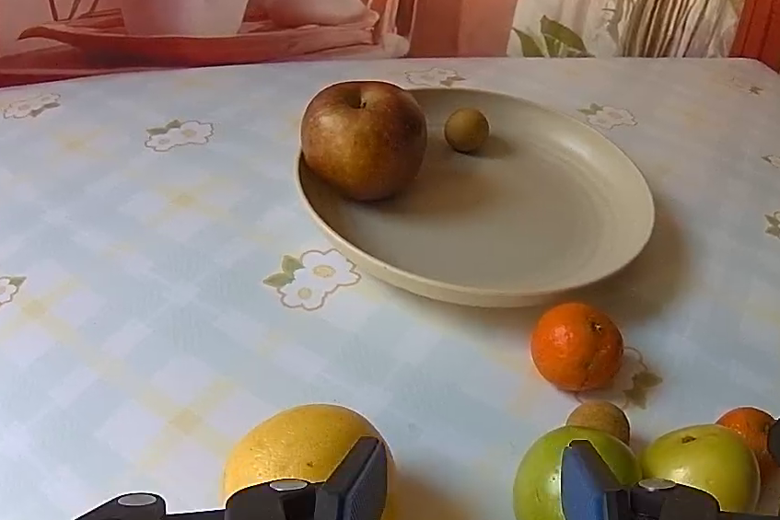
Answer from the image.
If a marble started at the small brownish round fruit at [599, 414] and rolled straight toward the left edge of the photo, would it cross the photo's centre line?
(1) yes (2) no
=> 1
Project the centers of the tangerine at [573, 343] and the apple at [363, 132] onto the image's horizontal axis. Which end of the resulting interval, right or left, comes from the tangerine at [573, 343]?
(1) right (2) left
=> 1
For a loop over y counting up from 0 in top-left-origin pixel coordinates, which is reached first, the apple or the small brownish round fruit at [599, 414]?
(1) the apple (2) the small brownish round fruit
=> 1
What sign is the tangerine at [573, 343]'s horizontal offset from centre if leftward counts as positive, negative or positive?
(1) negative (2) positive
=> 1
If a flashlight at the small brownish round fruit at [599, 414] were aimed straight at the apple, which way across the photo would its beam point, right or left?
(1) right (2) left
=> 2
